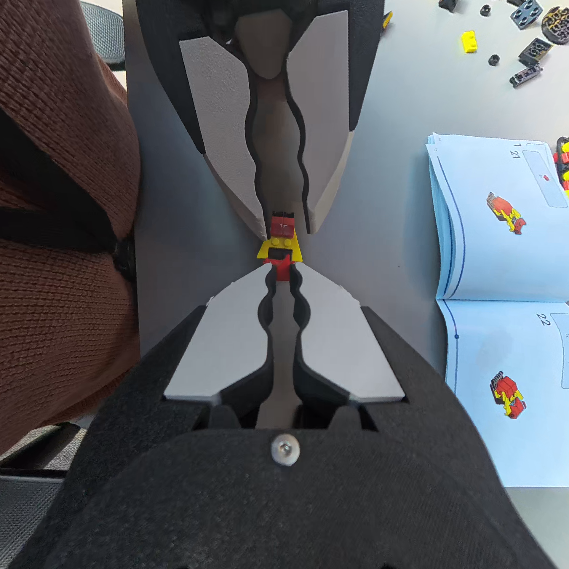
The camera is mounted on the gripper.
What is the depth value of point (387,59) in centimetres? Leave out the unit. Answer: 20.1
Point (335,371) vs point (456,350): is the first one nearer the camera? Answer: Yes
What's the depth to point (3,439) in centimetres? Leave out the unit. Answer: 12.4
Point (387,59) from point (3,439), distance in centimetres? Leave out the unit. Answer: 36.4
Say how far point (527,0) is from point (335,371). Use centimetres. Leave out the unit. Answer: 35.7
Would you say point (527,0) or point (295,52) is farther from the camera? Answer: point (527,0)
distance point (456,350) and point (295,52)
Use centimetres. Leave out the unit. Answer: 19.6
